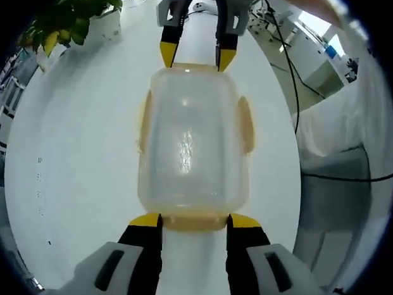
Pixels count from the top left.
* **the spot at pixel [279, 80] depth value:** 1.34 m
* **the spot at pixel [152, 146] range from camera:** 0.18 m
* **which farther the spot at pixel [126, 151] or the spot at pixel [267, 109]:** The spot at pixel [267, 109]
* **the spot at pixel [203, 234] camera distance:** 0.17 m
